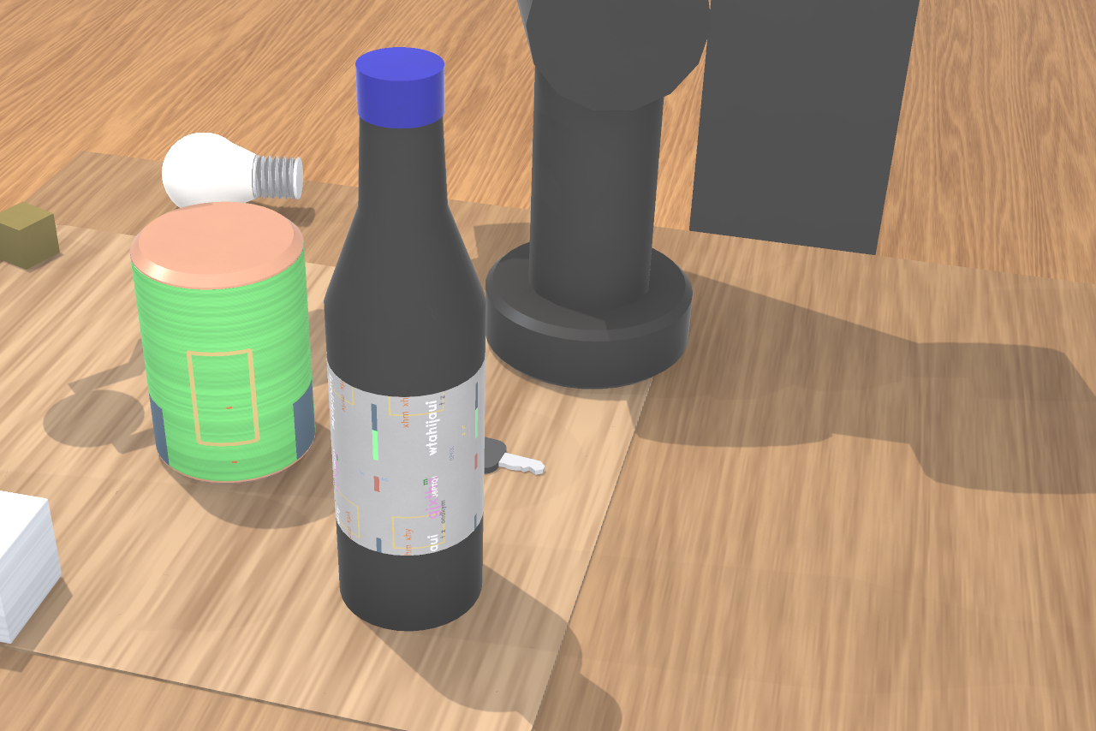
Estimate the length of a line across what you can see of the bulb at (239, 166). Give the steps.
Real span ≈ 8.0 cm
Edges: (162, 172), (301, 162)
Span in pixels = sqrt((301 - 162)^2 + (172 - 162)^2) = 139 px
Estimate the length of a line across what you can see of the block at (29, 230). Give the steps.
Real span ≈ 3.6 cm
Edges: (29, 205), (29, 267)
Span in pixels = 267 - 205 = 62 px
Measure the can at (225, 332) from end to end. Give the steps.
Real span ≈ 12.7 cm
Edges: (211, 202), (243, 482)
Span in pixels = sqrt((243 - 211)^2 + (482 - 202)^2) = 282 px
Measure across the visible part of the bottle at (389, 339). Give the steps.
Real span ≈ 5.8 cm
Edges: (326, 339), (485, 339)
Span in pixels = 485 - 326 = 159 px
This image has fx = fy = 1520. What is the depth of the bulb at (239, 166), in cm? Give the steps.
Distance from the camera = focal length * real span / span in pixels = 1520 * 8.0 / 139 = 87.5 cm
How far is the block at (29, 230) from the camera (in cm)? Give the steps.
Distance from the camera = focal length * real span / span in pixels = 1520 * 3.6 / 62 = 88.3 cm
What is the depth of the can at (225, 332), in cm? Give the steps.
Distance from the camera = focal length * real span / span in pixels = 1520 * 12.7 / 282 = 68.5 cm
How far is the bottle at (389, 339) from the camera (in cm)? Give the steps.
Distance from the camera = focal length * real span / span in pixels = 1520 * 5.8 / 159 = 55.4 cm
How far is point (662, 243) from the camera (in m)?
0.90
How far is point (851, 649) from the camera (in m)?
0.62
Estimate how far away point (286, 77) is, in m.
3.06
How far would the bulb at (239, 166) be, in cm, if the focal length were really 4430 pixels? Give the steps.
Distance from the camera = focal length * real span / span in pixels = 4430 * 8.0 / 139 = 255.0 cm
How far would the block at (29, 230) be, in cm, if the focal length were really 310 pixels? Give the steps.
Distance from the camera = focal length * real span / span in pixels = 310 * 3.6 / 62 = 18.0 cm
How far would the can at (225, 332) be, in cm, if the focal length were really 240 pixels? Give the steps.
Distance from the camera = focal length * real span / span in pixels = 240 * 12.7 / 282 = 10.8 cm
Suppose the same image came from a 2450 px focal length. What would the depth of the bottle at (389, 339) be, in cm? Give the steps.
Distance from the camera = focal length * real span / span in pixels = 2450 * 5.8 / 159 = 89.4 cm
